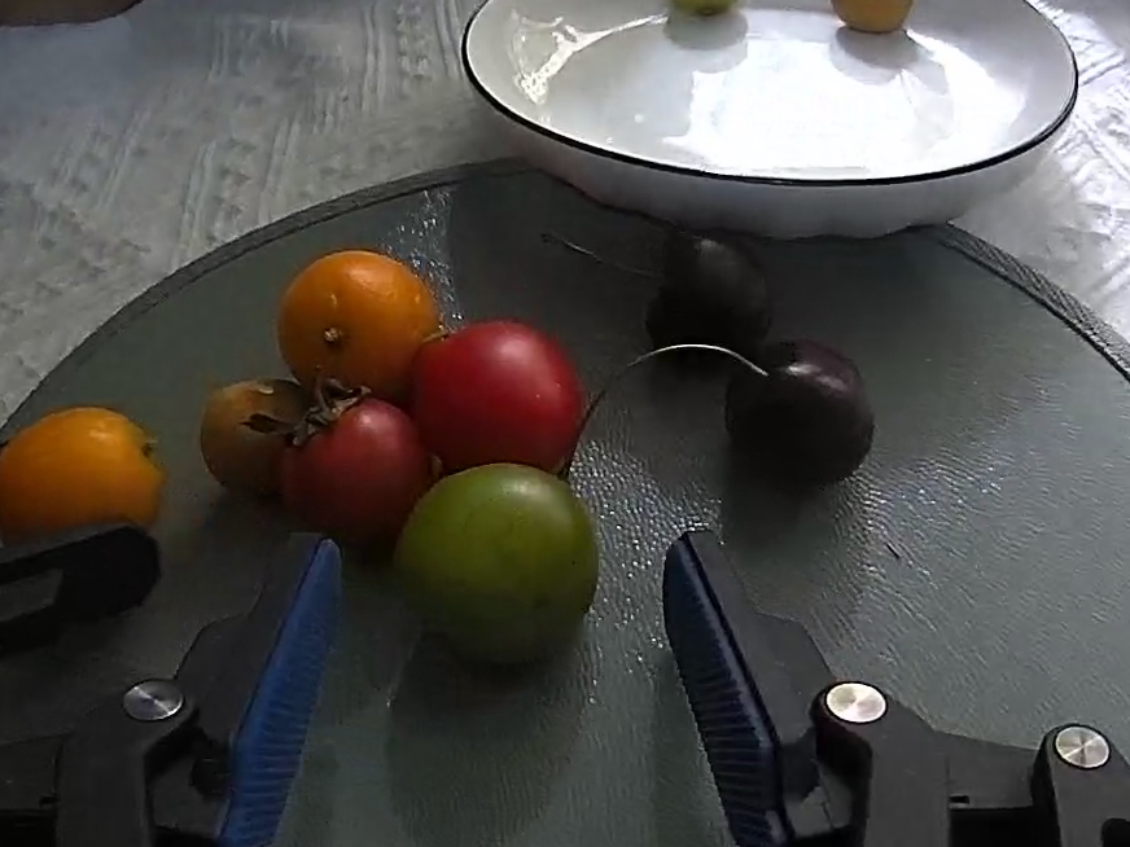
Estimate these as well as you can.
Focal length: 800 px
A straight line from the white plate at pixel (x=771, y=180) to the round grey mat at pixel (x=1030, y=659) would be 10.1 cm long.
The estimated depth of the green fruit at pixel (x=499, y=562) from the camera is 11.4 cm.
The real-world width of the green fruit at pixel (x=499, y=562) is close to 3.1 cm.
